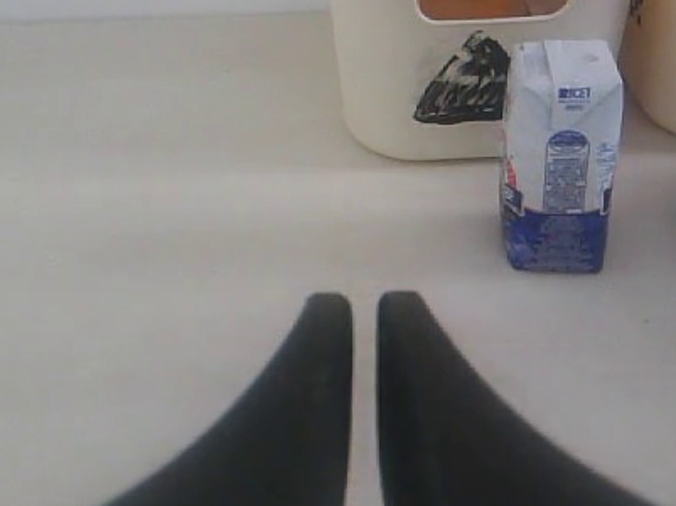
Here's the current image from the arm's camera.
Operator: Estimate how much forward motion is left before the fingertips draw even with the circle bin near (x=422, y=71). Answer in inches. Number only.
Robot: 13.1
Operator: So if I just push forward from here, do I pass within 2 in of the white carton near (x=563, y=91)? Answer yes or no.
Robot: no
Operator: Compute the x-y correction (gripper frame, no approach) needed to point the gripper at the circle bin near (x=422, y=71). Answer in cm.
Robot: 2.7 to the right / 4.0 down
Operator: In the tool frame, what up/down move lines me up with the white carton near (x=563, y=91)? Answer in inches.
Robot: 0.9 down
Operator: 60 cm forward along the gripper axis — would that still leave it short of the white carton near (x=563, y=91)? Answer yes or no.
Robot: no
